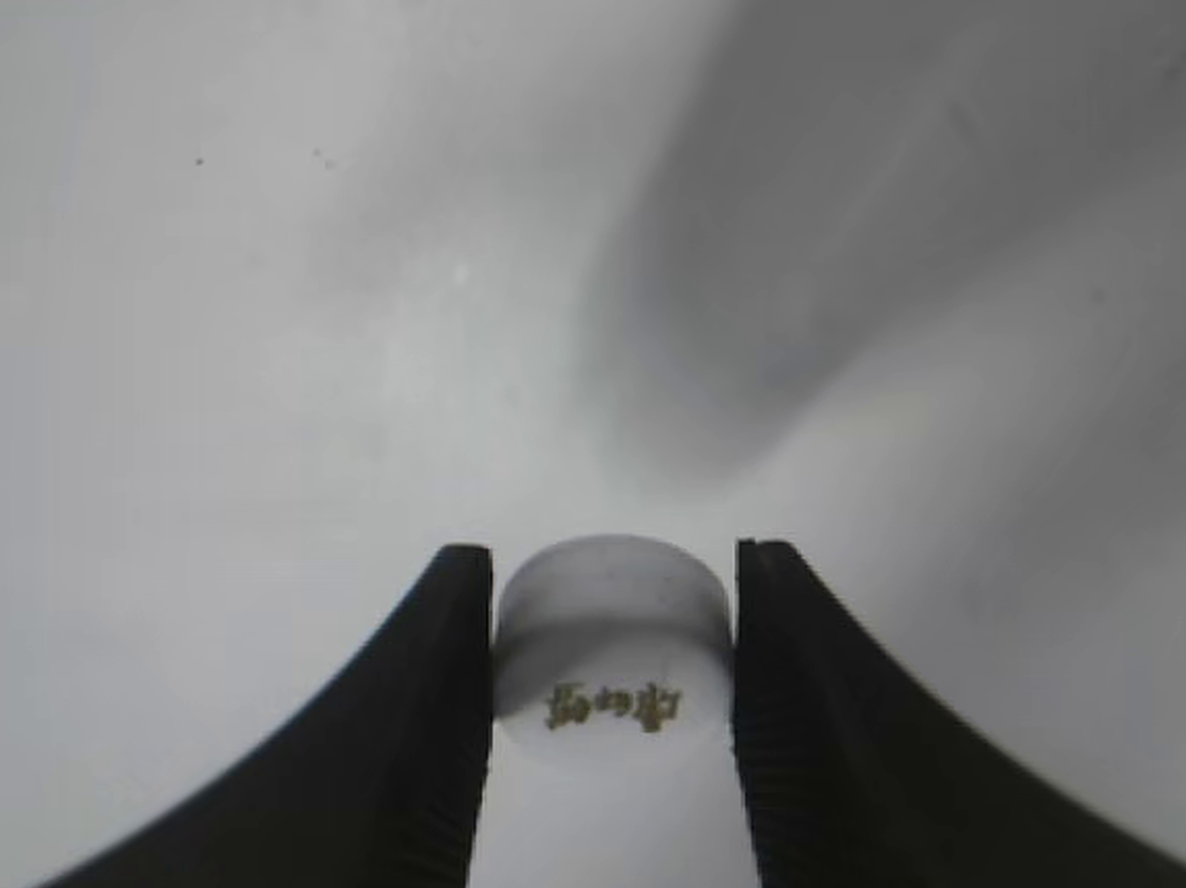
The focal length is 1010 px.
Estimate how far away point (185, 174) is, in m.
0.149
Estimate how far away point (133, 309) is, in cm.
15.9
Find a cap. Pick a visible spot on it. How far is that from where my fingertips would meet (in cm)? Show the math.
Where the fingertips would meet: at (618, 620), depth: about 12.1 cm
Cap: at (609, 663), depth: about 11.3 cm
Forward = object depth - fingertip depth = 11.3 - 12.1 = -0.8 cm
Right of the fingertips: about -0.1 cm
Down from the fingertips: about 0.3 cm
Total distance = sqrt(forward^2 + right^2 + down^2) = sqrt((-0.8)^2 + (-0.1)^2 + 0.3^2) = 0.9 cm
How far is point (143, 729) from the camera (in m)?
0.200
